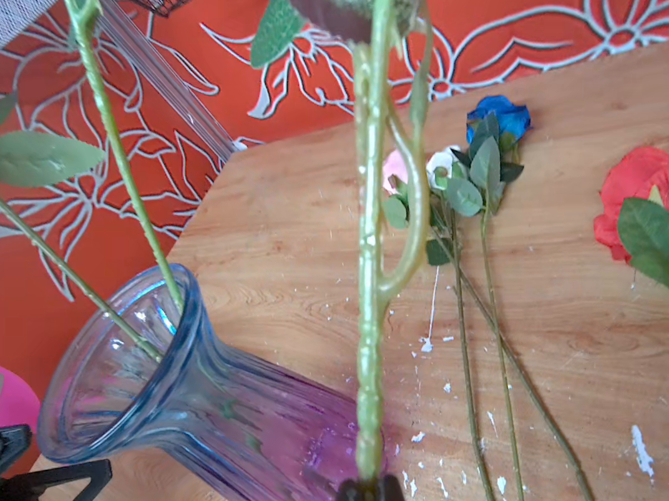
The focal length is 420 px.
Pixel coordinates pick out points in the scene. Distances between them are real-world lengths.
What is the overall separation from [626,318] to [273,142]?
0.728 metres

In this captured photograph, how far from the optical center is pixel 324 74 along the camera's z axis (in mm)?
696

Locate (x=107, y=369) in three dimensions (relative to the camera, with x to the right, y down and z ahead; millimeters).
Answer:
(-128, 64, 251)

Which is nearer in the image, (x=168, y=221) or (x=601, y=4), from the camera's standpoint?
(x=601, y=4)

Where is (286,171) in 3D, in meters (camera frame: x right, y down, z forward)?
(-0.079, -0.126, 0.730)

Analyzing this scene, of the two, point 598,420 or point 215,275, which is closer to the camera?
point 598,420

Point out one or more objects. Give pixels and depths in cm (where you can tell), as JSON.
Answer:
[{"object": "purple-blue glass vase", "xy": [186, 390]}, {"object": "pink peony", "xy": [369, 261], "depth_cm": 8.8}]

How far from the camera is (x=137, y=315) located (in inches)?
10.13

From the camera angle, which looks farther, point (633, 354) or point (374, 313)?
point (633, 354)

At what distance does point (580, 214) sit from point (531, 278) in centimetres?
7.5

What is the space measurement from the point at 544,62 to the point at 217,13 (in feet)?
1.636

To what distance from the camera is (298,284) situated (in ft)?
1.754

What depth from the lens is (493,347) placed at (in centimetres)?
34.1

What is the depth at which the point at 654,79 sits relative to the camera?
1.333 feet

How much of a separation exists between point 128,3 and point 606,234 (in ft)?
2.648

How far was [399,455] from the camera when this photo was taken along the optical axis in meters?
0.334

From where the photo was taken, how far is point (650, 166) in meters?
0.304

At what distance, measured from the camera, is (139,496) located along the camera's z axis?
0.475m
